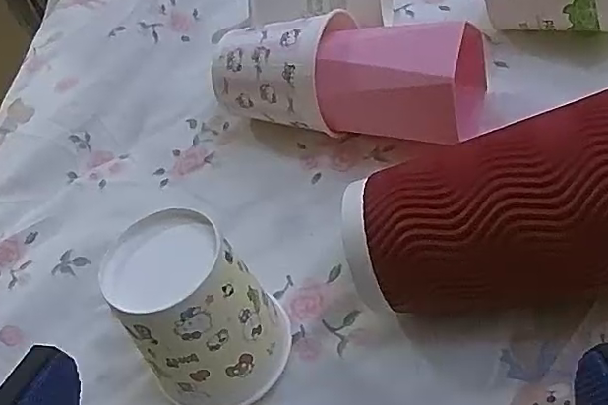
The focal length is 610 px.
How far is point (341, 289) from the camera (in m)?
0.287
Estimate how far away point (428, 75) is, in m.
0.281
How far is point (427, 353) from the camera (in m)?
0.253
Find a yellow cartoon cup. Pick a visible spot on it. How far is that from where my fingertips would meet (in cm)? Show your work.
Where the fingertips would meet: at (331, 345), depth ≈ 12.9 cm
Yellow cartoon cup: at (189, 303), depth ≈ 21.9 cm
Forward = object depth - fingertip depth = 21.9 - 12.9 = 9.0 cm
Right of the fingertips ≈ -5.2 cm
Down from the fingertips ≈ 1.0 cm
Distance = √(forward² + right² + down²) = √(9.0² + (-5.2)² + 1.0²) = 10.4 cm
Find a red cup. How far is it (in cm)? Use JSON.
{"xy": [560, 204], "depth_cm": 20.7}
